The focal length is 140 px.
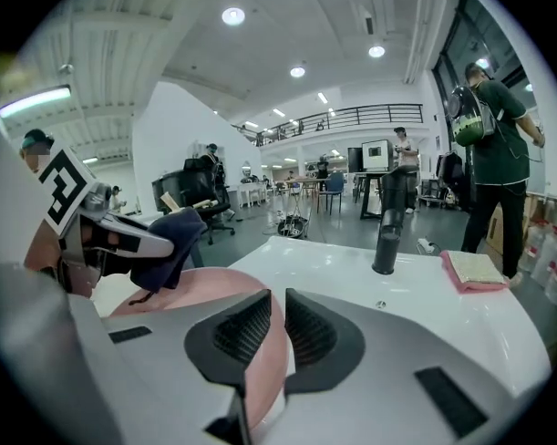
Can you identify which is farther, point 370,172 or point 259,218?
point 259,218

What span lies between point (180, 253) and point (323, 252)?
29.5cm

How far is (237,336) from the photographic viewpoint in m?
0.066

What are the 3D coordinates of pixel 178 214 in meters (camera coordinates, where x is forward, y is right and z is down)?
(0.180, -0.150, -0.012)

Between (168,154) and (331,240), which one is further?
(168,154)

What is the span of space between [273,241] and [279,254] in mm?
74

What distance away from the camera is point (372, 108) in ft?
11.596

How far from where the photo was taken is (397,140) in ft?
11.015

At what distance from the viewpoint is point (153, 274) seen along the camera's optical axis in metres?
0.142

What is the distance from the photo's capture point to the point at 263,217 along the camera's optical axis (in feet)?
9.048

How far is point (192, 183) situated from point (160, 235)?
6.466 ft

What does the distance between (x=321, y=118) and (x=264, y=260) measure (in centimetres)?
624.6

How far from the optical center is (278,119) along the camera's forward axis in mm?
5094

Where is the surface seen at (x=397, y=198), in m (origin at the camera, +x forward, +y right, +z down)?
(0.180, 0.190, -0.039)

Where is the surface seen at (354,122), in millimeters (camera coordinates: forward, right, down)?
(4046, 2780, -3671)

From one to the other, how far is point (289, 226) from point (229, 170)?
9.618 ft

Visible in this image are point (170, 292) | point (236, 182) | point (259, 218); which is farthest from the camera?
point (236, 182)

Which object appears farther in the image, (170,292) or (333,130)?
(333,130)

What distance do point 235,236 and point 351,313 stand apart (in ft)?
6.438

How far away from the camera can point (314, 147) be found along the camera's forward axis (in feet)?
15.818

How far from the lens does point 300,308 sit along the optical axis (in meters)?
0.081

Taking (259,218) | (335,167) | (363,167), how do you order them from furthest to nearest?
(335,167) > (259,218) > (363,167)

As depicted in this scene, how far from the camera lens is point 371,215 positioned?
2.048m
